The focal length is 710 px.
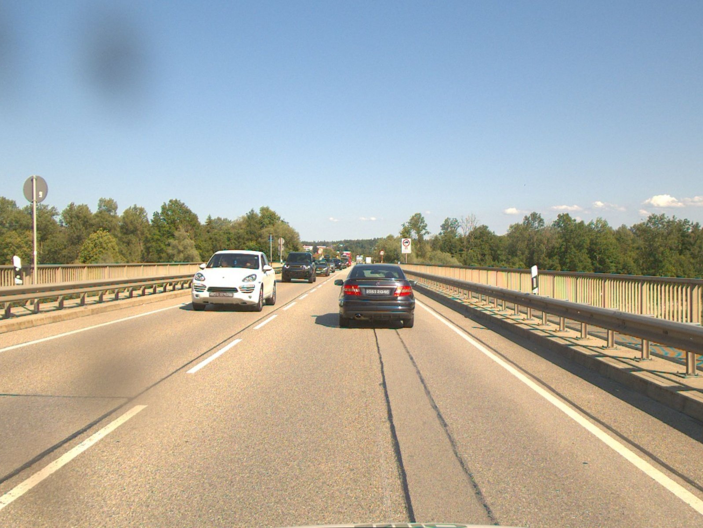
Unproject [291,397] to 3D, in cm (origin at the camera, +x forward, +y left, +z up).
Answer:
(774, 65, -139)

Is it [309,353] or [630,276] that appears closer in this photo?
[309,353]

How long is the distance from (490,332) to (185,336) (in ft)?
20.0

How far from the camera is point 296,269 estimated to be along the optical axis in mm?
45143

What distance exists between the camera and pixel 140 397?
25.1 feet

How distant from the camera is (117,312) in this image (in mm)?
18693

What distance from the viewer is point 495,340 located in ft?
43.2

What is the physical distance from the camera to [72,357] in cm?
1045

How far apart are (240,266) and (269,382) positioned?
12.5 meters

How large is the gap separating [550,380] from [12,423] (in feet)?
20.0

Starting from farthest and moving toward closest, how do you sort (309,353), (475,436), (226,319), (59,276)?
(59,276), (226,319), (309,353), (475,436)

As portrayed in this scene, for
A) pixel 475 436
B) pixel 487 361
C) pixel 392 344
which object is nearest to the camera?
pixel 475 436

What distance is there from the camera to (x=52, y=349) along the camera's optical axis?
37.3 feet

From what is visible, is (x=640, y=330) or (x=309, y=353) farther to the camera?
(x=309, y=353)

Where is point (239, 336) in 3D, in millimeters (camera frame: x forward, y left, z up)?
(13399, 2099, -1298)

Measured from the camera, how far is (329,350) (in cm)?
1157

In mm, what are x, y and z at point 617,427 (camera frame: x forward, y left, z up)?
(6464, -2448, -1433)

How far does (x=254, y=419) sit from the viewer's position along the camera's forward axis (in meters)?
6.69

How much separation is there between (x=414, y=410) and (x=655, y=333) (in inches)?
137

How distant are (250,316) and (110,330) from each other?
4.28 metres

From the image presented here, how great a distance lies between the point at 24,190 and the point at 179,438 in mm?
12174

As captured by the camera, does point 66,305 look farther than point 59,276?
No

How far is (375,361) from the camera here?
1041cm
